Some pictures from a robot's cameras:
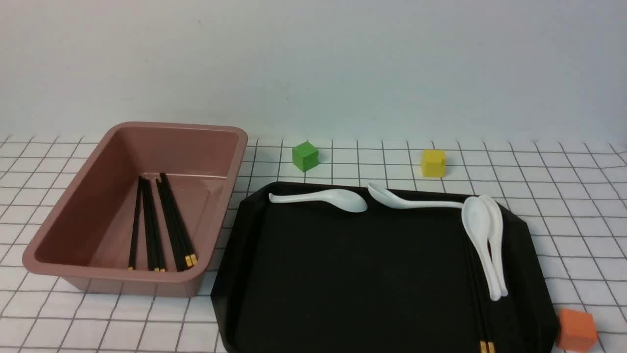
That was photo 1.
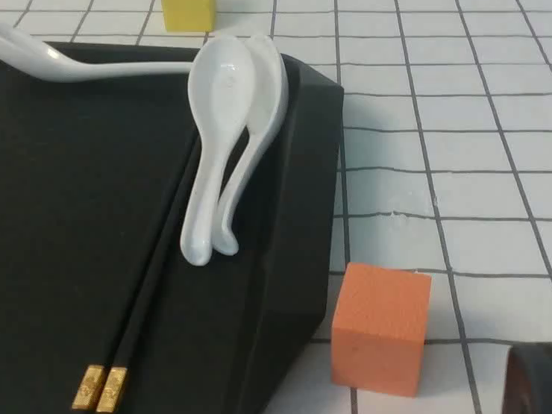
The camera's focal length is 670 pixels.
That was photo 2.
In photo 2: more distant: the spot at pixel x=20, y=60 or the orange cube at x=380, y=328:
The spot at pixel x=20, y=60.
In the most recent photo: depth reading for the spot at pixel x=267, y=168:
37.6cm.
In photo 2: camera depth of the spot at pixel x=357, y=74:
47.1cm.
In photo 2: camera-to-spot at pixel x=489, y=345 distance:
29.4cm.
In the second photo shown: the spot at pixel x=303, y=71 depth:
43.6cm.
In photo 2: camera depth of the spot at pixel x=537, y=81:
45.7cm.
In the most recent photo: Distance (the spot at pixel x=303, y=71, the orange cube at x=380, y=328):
22.7cm.
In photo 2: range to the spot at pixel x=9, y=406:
26.9cm.
